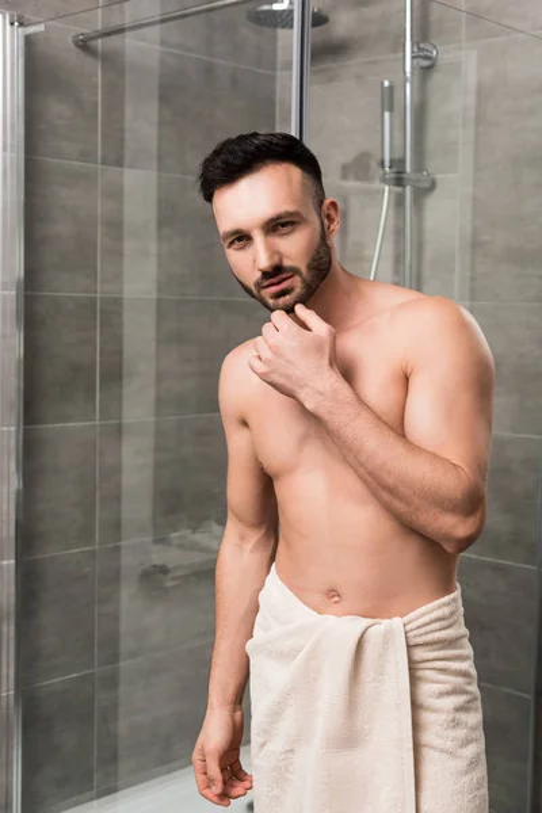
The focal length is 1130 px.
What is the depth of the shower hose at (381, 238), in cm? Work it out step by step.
Edge pixels: (388, 185), (373, 280)
Physical span ≈ 16.9 cm
Apparent span = sqrt((388 - 373)^2 + (280 - 185)^2) = 96 px
Distance from the camera = focal length * physical span / apparent span = 1130 * 16.9 / 96 = 198.9 cm
